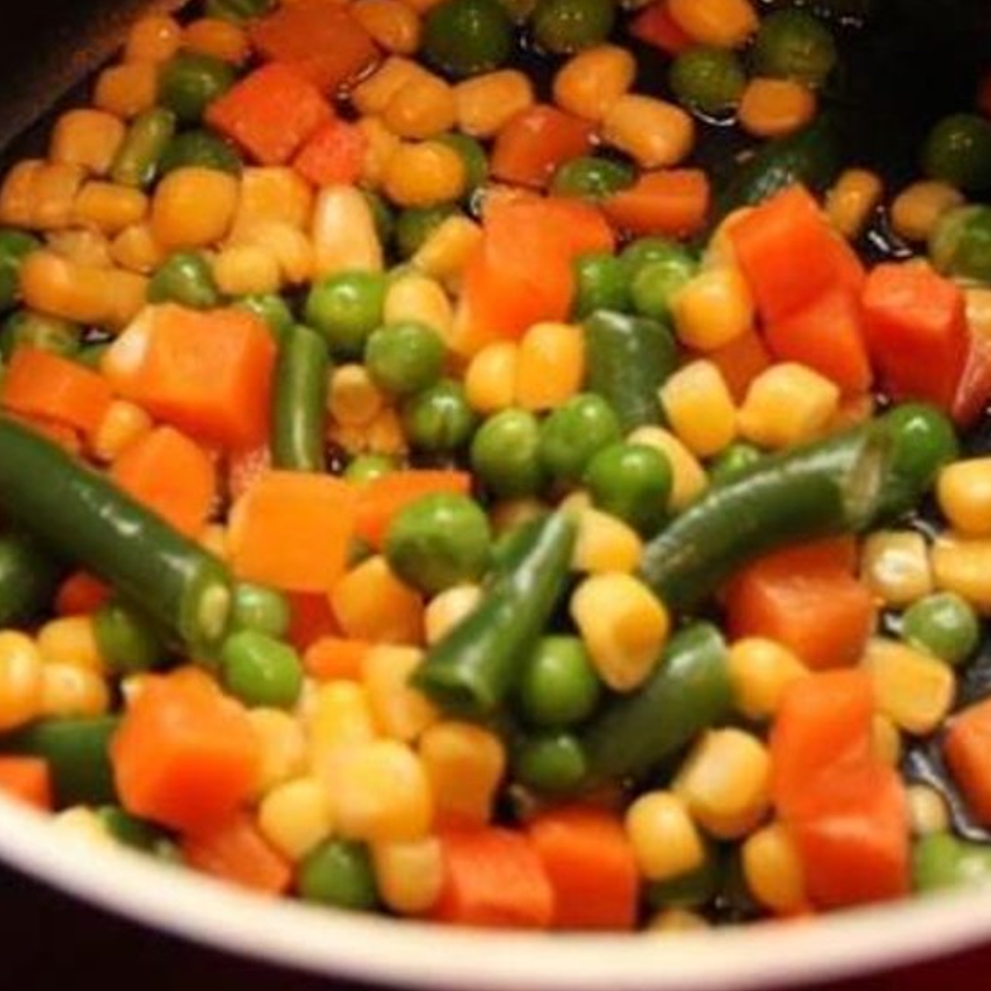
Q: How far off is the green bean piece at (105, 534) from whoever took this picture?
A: 393 millimetres
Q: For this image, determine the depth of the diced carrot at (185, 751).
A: 375 millimetres
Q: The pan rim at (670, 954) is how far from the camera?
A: 305 millimetres
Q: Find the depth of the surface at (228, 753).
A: 376 millimetres
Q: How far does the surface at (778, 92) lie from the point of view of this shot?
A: 442 millimetres
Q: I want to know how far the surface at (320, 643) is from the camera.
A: 399 millimetres
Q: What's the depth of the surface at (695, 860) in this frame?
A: 385 millimetres
